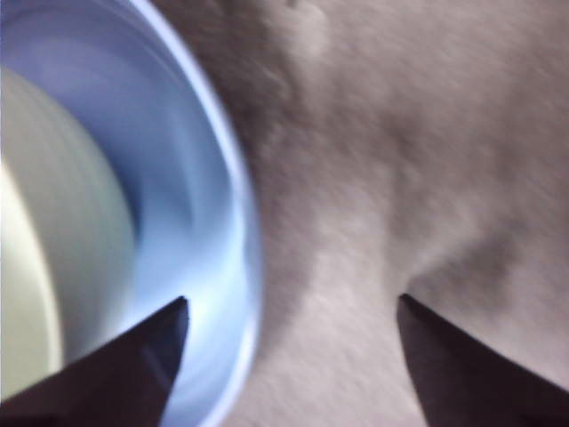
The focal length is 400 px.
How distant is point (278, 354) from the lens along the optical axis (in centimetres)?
15.3

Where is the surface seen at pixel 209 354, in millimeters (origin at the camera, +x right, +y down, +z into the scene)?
(-31, 54, 153)

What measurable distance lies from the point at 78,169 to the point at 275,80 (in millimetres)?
64

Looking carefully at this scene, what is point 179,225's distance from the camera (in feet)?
0.507

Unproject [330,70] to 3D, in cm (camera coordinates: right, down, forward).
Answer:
(1.2, -4.3, 12.1)

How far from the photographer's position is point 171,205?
0.155 meters

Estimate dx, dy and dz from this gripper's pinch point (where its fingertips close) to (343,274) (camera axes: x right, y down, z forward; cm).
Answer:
(1.7, -0.9, 1.2)

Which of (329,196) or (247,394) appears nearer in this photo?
(329,196)

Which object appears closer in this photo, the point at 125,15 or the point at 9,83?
the point at 9,83

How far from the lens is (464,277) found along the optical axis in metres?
0.120

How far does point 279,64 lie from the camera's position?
127 mm

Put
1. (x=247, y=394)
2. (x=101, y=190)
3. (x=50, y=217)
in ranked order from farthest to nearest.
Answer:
(x=247, y=394) → (x=101, y=190) → (x=50, y=217)

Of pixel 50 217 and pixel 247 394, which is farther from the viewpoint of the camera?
pixel 247 394

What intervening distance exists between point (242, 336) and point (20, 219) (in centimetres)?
7.8

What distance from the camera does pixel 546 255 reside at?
0.360 ft

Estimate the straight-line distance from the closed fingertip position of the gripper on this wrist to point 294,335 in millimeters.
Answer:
30

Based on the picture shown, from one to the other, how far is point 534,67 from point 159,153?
0.122 meters

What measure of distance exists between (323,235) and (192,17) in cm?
8.5

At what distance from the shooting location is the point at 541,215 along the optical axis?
0.108 meters

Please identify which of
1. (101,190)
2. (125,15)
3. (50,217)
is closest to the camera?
(50,217)

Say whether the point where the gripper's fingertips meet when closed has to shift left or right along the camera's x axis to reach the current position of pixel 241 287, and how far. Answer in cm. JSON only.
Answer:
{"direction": "left", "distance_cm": 1.9}

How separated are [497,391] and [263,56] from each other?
0.109 metres

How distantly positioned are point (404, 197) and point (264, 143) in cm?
4.9

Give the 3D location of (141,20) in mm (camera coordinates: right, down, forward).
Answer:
(-51, -66, 138)

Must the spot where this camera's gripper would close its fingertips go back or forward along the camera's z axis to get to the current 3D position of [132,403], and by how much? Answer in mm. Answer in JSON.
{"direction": "back", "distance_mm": 35}

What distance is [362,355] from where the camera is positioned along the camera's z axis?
0.139m

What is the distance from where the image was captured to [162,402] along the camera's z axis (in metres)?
0.104
